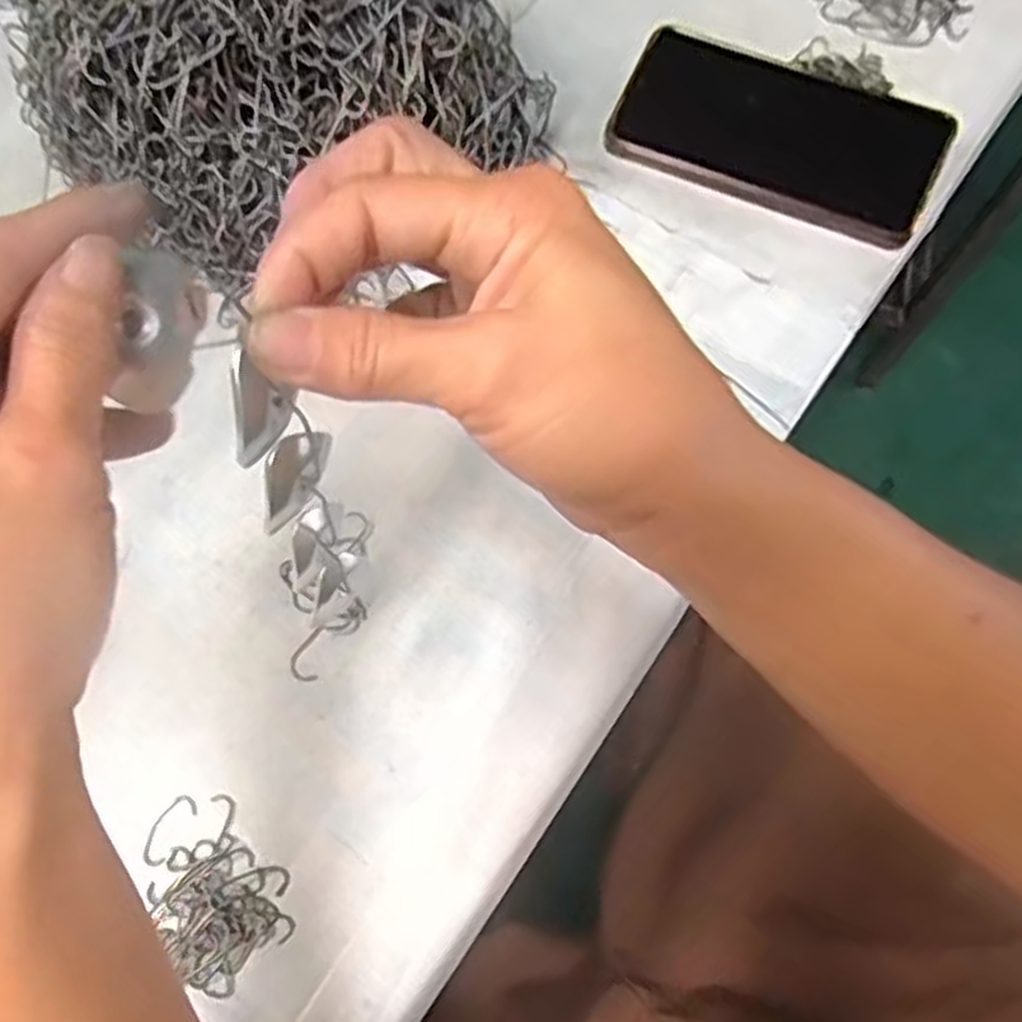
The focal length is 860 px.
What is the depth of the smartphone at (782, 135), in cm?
45.5
